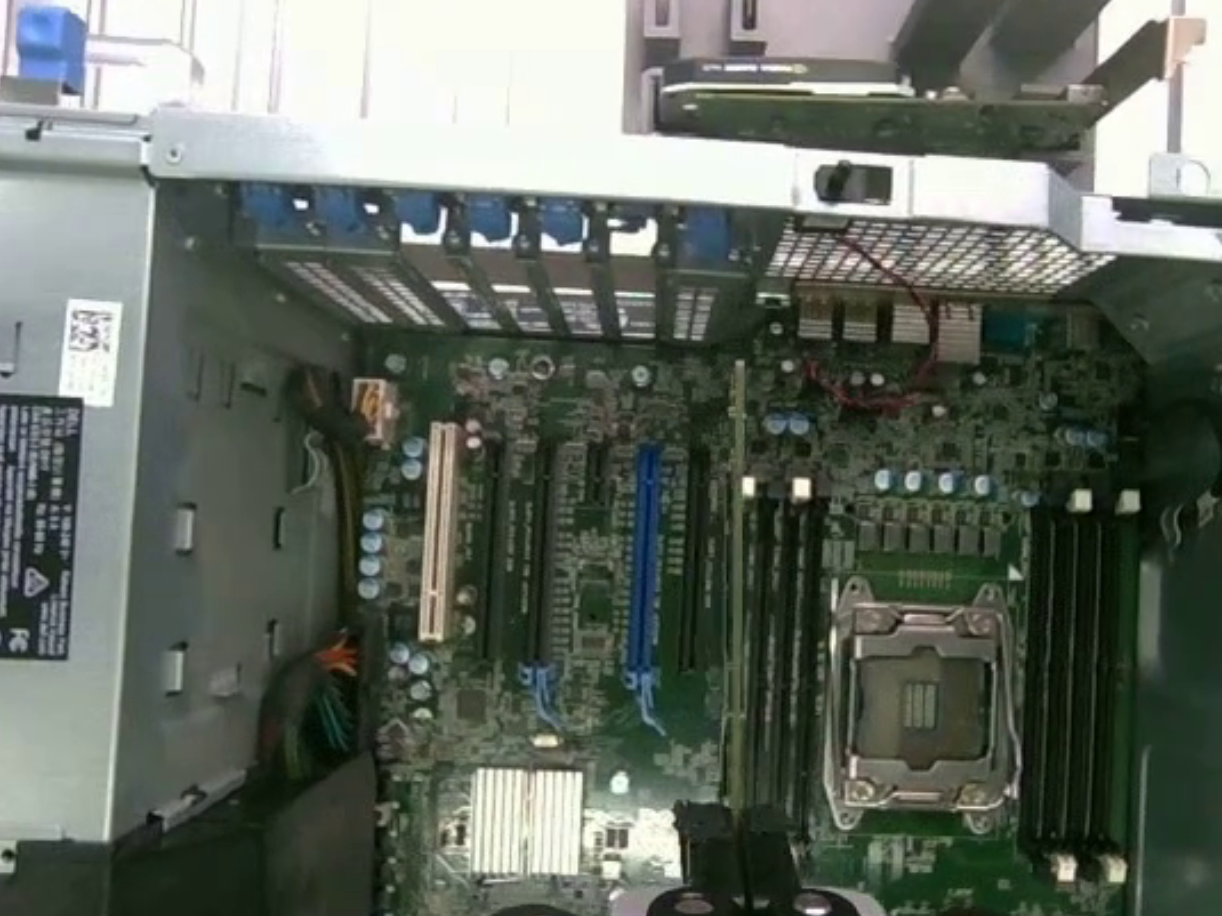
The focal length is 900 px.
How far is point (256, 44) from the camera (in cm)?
38.7
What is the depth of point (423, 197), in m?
0.245
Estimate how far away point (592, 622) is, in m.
0.365
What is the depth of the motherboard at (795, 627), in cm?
36.9
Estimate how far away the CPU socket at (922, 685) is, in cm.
36.4
